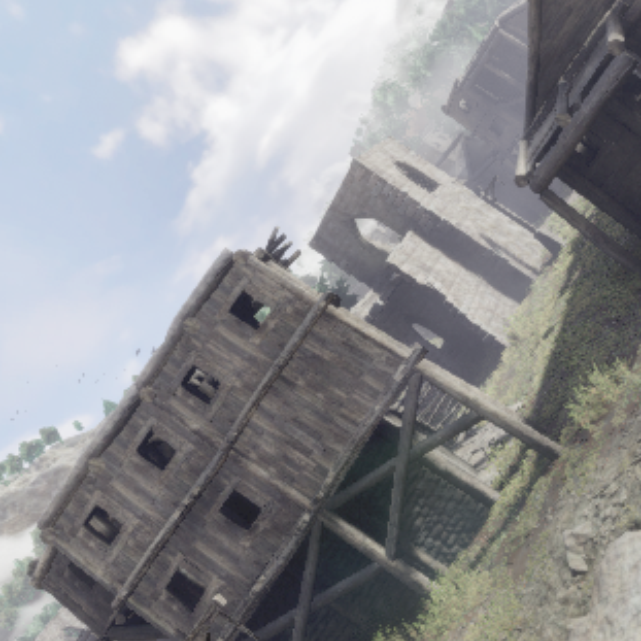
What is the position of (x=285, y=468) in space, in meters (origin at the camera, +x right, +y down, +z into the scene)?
(-0.83, 3.87, 17.60)

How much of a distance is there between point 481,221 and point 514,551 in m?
23.4

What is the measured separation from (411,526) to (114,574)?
26.6 feet

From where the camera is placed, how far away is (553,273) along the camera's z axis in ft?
104

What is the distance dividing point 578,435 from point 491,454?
18.9ft

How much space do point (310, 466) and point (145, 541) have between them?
4.74 meters

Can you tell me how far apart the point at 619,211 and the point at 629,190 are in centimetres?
69

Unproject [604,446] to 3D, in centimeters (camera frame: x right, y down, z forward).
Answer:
(640, 280, 1424)

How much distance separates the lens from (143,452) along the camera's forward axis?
2028cm

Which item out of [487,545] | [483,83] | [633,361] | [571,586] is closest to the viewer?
[571,586]

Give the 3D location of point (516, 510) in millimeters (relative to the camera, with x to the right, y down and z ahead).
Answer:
(5154, 4918, 16858)

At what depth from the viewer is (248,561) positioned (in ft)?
57.7

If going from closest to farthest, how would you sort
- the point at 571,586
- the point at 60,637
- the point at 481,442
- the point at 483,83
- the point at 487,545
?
the point at 571,586 < the point at 487,545 < the point at 481,442 < the point at 483,83 < the point at 60,637

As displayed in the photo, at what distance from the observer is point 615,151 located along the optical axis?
19016mm

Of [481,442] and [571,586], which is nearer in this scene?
[571,586]

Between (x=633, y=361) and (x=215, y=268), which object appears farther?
(x=215, y=268)

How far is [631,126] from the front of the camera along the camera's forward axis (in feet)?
59.3

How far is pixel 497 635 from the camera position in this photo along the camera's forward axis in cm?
1298

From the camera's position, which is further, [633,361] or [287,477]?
[287,477]

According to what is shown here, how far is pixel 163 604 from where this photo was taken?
58.4ft

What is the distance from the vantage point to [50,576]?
20612 millimetres

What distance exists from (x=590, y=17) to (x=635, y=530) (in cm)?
1379

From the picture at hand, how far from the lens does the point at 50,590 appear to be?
67.2ft
